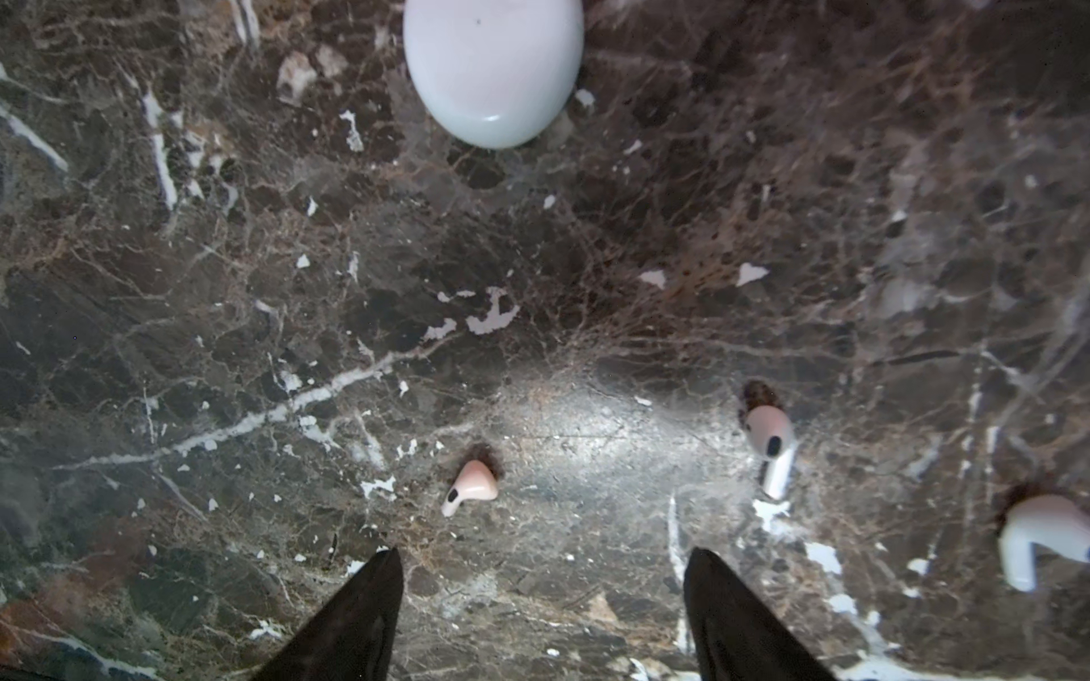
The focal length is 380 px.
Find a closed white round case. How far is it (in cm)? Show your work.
Position in the image: (493, 71)
Endpoints: (410, 75), (577, 75)
Size in pixels = 577 - 410 = 167 px
Actual size ≈ 4.6 cm
Distance from the camera = focal length · actual size / size in pixels = 380 · 4.6 / 167 = 10.5 cm
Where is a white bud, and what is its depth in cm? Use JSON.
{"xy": [770, 449], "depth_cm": 11.4}
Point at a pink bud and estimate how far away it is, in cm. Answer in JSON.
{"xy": [472, 487], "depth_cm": 14.7}
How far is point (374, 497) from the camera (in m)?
0.175
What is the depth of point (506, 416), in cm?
14.9
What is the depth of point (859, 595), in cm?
13.7
